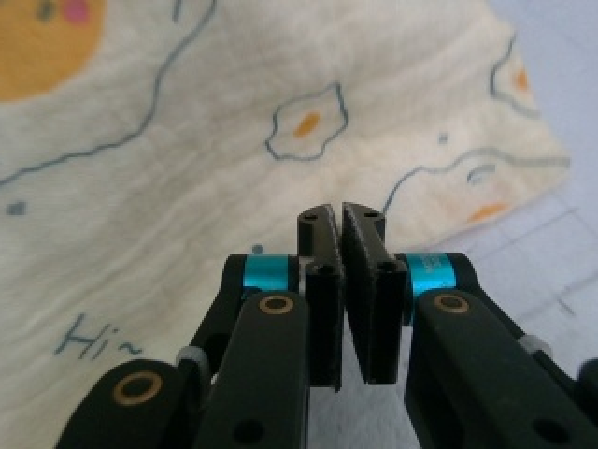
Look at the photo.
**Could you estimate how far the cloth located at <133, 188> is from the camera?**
5.4 in

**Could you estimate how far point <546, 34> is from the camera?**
6.7 in

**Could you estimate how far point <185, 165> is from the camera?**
5.7 in

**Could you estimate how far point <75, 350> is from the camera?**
4.0 in

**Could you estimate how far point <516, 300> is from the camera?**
4.5 in

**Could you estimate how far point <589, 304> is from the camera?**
4.5 in

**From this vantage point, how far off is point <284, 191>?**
5.4 in

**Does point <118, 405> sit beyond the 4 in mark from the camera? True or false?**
false

